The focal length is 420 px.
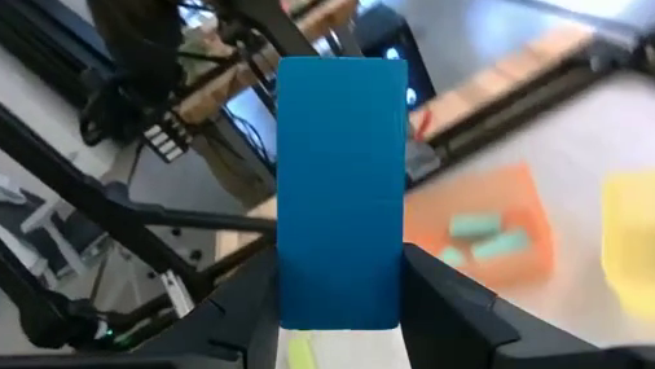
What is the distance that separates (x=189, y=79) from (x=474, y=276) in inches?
63.66

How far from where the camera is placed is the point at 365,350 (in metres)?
0.51

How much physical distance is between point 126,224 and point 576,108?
664 millimetres

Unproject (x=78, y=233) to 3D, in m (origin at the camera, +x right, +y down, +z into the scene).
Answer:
(-1.329, 0.262, 2.167)

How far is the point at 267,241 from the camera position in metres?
0.73

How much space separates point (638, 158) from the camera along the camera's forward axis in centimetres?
50.6

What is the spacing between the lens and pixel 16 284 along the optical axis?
0.64m

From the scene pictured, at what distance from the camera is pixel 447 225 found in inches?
22.22

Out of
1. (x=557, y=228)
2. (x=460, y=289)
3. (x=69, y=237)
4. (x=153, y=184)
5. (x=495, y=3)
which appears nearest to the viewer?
(x=460, y=289)

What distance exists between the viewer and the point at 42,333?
2.222 ft

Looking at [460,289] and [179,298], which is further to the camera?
[179,298]

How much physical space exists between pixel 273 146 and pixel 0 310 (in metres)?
3.06

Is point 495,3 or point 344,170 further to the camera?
point 495,3

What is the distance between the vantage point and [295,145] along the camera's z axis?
3.81 inches

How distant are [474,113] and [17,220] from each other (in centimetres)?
222.8

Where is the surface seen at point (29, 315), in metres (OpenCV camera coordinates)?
(-0.496, 0.217, 0.665)

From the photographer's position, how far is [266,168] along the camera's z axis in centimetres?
185.6

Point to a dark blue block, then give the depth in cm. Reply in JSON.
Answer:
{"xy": [339, 174], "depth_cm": 9.8}
